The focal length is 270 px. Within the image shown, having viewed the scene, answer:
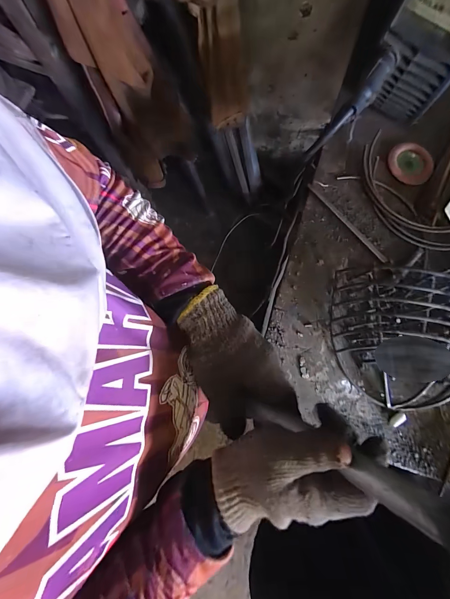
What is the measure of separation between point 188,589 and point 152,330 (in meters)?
0.212

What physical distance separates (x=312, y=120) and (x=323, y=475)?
1.126 m

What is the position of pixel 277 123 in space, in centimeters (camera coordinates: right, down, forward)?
(21.5, -71.7, 100.9)

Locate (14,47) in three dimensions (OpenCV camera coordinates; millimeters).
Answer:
(-450, -549, 566)

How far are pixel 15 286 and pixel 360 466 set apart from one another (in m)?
0.263

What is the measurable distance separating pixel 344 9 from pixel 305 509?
1007mm

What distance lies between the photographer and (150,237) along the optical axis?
0.303 m

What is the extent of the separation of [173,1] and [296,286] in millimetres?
764

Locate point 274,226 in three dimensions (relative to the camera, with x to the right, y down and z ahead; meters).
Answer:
(0.246, -0.366, 1.271)

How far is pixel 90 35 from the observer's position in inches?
17.83

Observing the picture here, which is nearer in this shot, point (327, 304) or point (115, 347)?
point (115, 347)

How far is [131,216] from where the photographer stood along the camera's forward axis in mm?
299

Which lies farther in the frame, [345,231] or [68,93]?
[68,93]

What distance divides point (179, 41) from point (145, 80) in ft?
1.142

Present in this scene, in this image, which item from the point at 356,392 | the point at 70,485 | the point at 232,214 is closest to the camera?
the point at 70,485

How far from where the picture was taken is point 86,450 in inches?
8.45

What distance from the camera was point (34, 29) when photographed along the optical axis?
0.502 metres

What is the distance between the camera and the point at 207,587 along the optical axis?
1.173 m

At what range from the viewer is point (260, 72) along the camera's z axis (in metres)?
0.830

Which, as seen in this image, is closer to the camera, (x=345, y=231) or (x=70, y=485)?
(x=70, y=485)

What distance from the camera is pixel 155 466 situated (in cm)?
28.9

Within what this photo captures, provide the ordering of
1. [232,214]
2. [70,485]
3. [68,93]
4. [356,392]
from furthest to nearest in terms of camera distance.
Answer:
[232,214], [68,93], [356,392], [70,485]

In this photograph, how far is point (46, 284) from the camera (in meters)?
0.160
